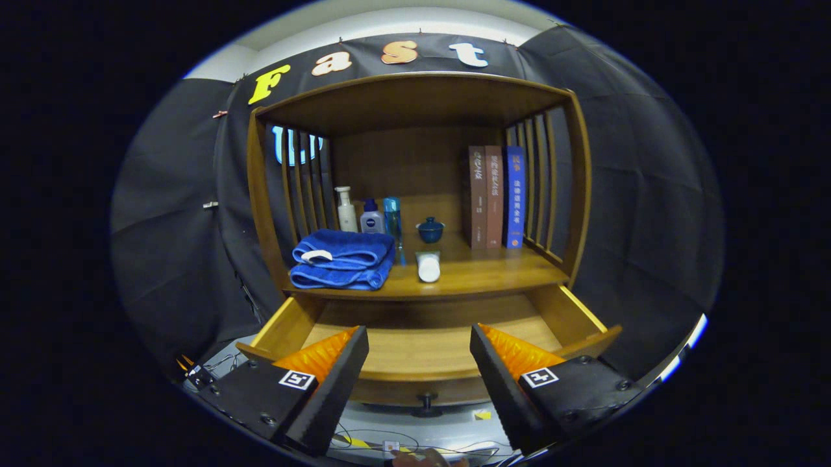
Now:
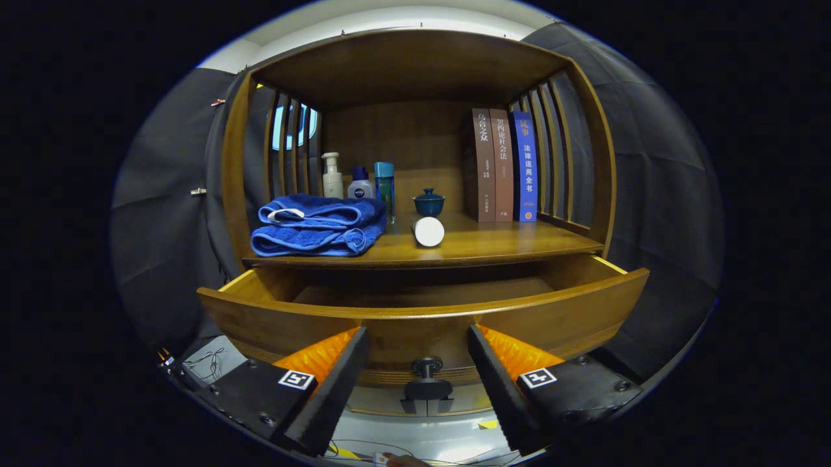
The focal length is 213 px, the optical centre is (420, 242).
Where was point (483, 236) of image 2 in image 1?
[474, 268]
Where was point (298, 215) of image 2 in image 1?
[327, 258]
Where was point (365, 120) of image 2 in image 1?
[370, 147]
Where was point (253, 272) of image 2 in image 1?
[292, 300]
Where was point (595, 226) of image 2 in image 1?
[565, 259]
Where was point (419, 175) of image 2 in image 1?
[422, 200]
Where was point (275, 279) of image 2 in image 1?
[308, 302]
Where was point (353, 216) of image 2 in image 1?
[371, 259]
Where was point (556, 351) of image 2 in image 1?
hidden
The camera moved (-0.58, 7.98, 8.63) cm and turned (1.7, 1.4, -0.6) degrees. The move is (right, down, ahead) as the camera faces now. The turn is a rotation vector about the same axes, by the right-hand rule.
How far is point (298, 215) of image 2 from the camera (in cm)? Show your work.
Match in image 1: (327, 258)
Lens distortion: too large to triangulate
Estimated depth ≈ 25.1 cm
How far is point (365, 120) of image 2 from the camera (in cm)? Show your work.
Match in image 1: (370, 147)
Lens distortion: too large to triangulate
Estimated depth ≈ 47.8 cm
